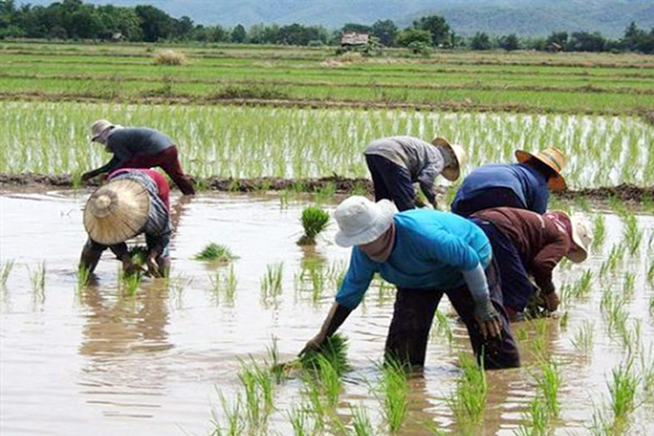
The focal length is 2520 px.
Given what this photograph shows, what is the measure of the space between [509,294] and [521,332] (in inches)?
15.5

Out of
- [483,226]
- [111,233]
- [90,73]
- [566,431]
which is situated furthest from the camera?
[90,73]

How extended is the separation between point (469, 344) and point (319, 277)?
264cm

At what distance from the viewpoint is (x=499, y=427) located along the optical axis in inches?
345

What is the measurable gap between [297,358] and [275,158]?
1561 cm

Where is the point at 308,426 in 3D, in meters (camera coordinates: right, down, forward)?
(-0.06, 0.71, 8.62)

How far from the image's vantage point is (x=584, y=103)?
3912 centimetres

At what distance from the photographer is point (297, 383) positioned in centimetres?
978

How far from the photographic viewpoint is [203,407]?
923cm

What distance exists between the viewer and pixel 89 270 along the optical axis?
14352mm

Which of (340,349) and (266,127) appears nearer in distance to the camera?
(340,349)

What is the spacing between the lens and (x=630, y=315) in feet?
41.8

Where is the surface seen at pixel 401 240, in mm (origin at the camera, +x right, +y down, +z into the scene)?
(275, 83, 9273)

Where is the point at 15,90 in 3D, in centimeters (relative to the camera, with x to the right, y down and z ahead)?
(-502, -206, 4059)

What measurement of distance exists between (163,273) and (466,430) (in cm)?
610

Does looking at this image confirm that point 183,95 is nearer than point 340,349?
No

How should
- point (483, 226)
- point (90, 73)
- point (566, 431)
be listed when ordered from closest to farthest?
point (566, 431) < point (483, 226) < point (90, 73)

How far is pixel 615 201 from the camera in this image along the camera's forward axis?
66.2 ft

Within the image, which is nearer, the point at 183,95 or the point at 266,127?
the point at 266,127

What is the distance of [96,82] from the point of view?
1730 inches

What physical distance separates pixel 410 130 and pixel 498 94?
13.5m

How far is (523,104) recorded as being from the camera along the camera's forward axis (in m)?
38.2

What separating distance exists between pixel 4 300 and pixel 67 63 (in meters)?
46.8
